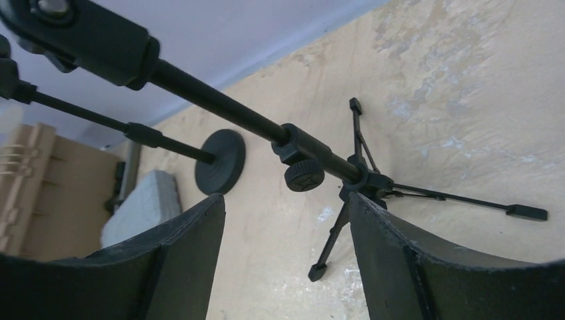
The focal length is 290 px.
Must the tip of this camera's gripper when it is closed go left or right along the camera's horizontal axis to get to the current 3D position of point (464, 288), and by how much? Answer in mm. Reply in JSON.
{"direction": "right", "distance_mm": 35}

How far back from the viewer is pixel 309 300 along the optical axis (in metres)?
0.299

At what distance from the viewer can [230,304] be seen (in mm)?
365

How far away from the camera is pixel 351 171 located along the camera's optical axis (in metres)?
0.210

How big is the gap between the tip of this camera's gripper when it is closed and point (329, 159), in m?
0.052

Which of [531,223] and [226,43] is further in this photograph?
[226,43]

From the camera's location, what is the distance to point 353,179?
21.5cm

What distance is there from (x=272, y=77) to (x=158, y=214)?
27.8 cm

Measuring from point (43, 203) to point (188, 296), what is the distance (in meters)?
0.648

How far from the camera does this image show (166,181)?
51.1 centimetres

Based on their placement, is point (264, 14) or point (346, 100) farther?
point (264, 14)

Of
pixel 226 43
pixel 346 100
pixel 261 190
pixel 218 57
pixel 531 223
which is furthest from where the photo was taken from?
pixel 218 57

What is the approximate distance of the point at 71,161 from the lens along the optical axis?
61.7cm

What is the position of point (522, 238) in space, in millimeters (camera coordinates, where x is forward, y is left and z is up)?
(207, -170, -54)

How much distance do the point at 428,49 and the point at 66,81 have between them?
654 millimetres

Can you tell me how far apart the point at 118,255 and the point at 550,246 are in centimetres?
25.7

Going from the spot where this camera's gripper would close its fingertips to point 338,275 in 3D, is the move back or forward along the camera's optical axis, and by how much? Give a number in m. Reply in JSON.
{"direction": "forward", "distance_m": 0.139}

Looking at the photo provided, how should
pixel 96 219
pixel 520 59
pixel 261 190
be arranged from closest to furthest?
1. pixel 520 59
2. pixel 261 190
3. pixel 96 219

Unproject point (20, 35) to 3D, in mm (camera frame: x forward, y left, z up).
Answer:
(84, 78, 38)

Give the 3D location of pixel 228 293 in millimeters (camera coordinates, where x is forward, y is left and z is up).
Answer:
(373, 76, -168)

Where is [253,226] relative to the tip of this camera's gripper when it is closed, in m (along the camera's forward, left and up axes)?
(0.231, 0.043, -0.055)

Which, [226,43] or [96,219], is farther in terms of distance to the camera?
[96,219]

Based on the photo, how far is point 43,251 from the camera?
21.41 inches

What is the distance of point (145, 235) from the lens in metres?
0.089

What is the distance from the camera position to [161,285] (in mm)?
71

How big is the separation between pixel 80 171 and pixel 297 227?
1.819 feet

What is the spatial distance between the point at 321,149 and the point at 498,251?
160mm
